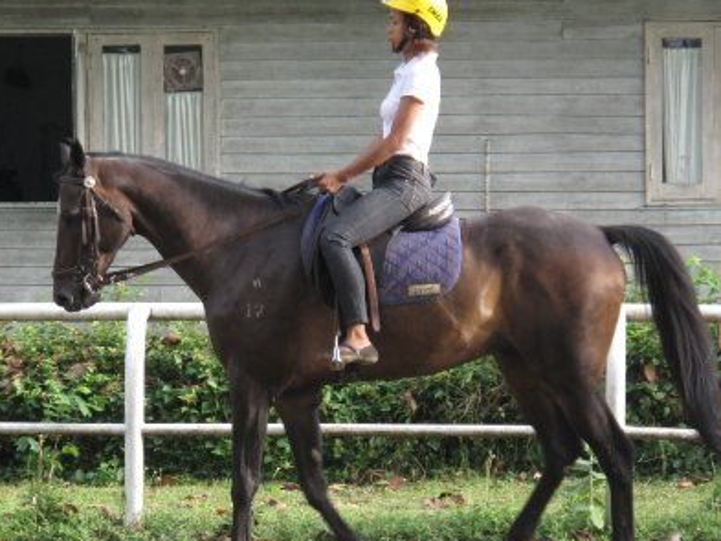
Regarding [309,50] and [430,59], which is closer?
[430,59]

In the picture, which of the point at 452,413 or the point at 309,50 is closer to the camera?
the point at 452,413

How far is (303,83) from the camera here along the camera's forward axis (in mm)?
28366

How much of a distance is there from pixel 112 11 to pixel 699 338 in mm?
14107

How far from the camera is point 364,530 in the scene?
1635 cm

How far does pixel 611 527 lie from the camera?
14916 millimetres

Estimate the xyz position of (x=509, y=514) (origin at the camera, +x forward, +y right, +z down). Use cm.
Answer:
(1648, 77, 127)

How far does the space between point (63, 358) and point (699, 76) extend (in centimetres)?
847

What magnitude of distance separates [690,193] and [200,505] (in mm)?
10222

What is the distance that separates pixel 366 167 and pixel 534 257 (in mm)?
1139

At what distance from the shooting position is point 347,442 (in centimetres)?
2136

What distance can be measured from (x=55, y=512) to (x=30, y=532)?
0.24 m

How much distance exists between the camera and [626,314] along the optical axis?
1622 centimetres

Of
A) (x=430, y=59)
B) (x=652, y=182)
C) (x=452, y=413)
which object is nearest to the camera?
(x=430, y=59)

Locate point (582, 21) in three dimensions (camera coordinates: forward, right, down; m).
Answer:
(28.25, 1.97, -2.21)

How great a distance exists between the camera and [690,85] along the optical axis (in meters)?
28.5

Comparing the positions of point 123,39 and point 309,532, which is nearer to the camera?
point 309,532

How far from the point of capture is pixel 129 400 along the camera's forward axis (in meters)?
16.9

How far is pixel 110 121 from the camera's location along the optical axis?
28.7m

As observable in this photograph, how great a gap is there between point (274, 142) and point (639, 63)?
10.9ft

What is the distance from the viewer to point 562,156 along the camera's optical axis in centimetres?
2830

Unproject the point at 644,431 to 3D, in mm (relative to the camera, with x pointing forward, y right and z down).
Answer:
(16018, 1434, 814)

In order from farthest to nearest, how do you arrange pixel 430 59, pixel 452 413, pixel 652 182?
pixel 652 182 > pixel 452 413 > pixel 430 59
